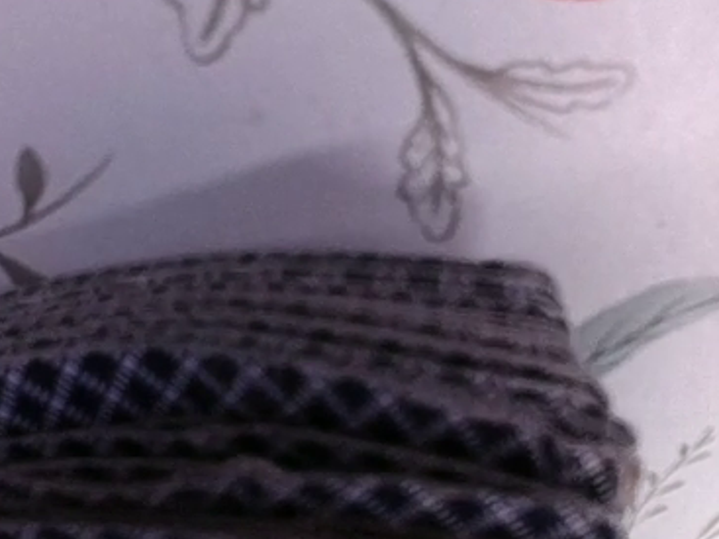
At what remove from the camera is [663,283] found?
0.052 meters

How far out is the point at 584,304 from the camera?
5.3 centimetres

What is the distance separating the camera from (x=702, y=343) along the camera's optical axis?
0.185 feet

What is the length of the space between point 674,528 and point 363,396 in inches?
2.41

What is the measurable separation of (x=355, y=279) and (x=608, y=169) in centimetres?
2.0

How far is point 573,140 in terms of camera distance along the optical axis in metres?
0.044

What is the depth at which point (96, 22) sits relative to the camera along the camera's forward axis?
3.6 cm

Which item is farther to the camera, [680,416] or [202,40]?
[680,416]

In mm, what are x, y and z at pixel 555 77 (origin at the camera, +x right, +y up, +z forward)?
(13, 12, 41)

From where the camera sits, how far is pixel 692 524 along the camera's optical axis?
0.078m

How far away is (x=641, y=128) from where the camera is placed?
43 millimetres

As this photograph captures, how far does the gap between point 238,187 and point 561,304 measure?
0.027m

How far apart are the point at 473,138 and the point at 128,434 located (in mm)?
31

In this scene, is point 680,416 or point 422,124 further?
point 680,416

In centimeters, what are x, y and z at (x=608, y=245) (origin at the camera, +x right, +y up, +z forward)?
(1.9, 0.2, 4.9)

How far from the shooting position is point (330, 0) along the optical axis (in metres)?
0.037

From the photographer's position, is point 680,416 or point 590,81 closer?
point 590,81

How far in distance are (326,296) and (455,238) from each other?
0.010 meters

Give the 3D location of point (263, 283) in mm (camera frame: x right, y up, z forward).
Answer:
(-7, -1, 46)

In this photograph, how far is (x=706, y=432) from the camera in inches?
2.56
